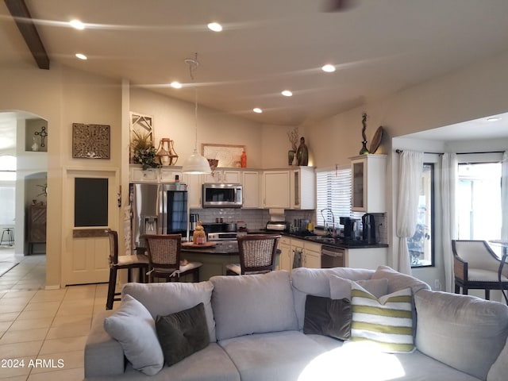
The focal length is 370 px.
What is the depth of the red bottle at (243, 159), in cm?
748.8
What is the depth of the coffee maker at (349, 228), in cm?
566.8
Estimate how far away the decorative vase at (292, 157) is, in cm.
740.4
